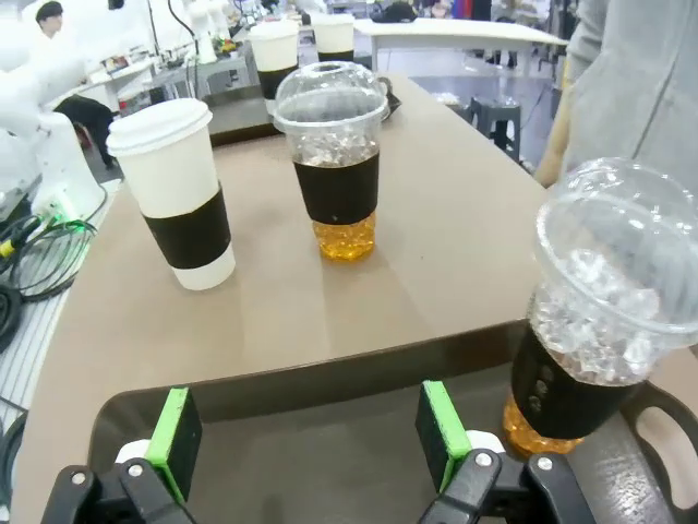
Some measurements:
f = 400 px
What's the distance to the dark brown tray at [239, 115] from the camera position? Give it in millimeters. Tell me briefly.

Looks like 726 millimeters.

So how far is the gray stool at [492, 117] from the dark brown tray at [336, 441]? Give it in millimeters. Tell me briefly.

Just about 2333 millimeters.

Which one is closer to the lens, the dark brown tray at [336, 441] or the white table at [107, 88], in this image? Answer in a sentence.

The dark brown tray is the nearer one.

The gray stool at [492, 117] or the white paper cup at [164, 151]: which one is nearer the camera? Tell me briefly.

The white paper cup.

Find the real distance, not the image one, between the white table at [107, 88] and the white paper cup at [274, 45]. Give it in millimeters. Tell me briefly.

About 2074 millimeters.

